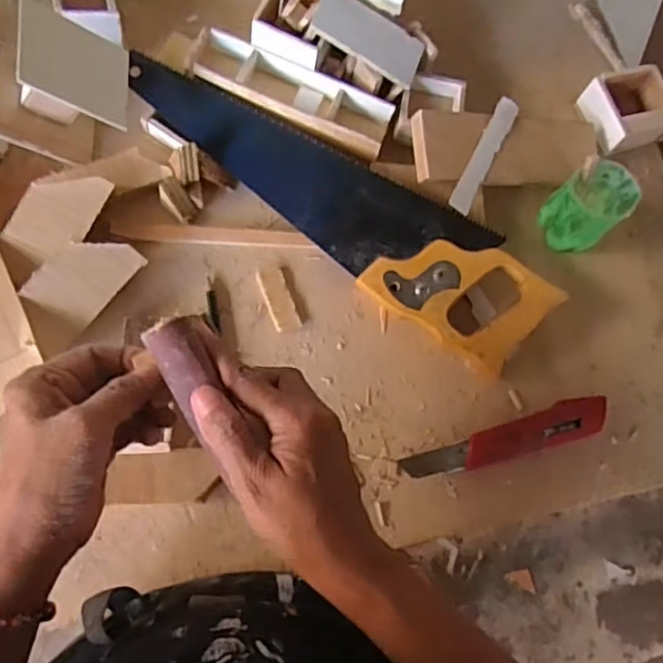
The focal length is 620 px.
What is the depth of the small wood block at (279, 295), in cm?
51.5
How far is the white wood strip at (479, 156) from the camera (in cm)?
55.2
